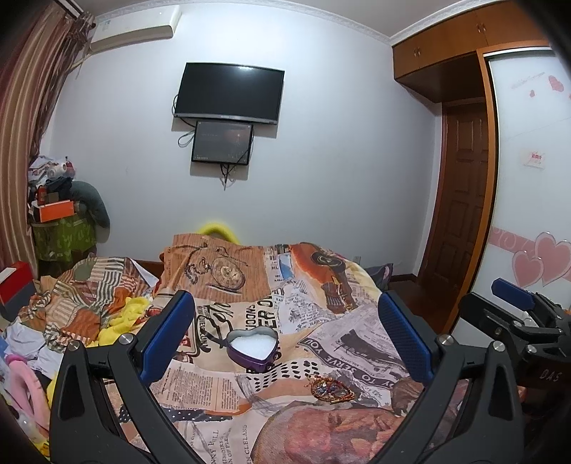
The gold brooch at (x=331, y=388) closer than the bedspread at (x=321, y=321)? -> Yes
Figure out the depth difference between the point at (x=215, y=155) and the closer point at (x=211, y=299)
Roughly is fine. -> Approx. 73 centimetres
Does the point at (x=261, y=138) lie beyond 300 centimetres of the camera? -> No
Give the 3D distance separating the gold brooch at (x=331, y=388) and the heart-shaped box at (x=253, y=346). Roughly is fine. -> Approx. 17 centimetres
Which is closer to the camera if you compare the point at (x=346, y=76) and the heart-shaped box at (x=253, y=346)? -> The heart-shaped box at (x=253, y=346)
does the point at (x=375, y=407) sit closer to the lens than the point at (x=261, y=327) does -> Yes
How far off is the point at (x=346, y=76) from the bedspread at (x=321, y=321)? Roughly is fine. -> Approx. 185 centimetres
